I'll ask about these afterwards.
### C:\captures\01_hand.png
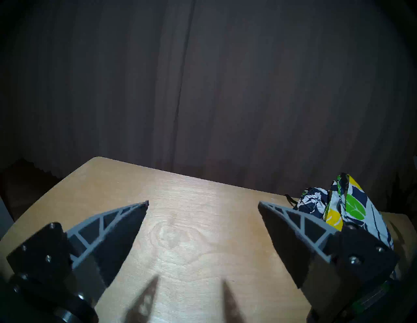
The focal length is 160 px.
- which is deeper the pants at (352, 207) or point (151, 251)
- the pants at (352, 207)
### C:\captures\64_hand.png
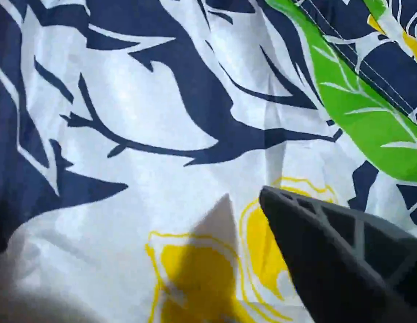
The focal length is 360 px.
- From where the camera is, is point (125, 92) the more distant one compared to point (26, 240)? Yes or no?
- yes
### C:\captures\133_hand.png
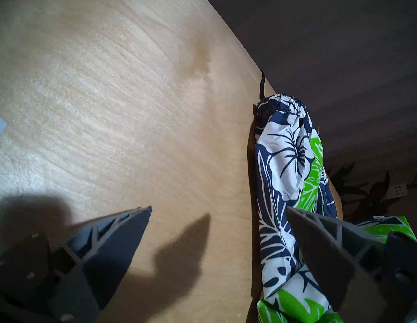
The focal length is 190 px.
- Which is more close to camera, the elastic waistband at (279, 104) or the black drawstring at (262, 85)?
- the elastic waistband
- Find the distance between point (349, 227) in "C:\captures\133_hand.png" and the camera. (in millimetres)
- approximately 71 mm
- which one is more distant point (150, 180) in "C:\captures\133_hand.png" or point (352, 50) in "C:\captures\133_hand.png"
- point (352, 50) in "C:\captures\133_hand.png"
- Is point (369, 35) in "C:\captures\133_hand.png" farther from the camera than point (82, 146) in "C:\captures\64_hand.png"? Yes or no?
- yes
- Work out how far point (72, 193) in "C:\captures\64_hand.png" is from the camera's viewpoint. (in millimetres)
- approximately 112 mm
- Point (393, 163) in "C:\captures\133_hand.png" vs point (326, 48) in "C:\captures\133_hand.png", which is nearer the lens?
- point (326, 48) in "C:\captures\133_hand.png"
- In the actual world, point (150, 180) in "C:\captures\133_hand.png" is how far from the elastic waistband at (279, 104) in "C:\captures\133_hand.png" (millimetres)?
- approximately 198 mm
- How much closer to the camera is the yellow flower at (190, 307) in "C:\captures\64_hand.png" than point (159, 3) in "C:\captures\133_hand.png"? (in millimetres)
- 71 mm
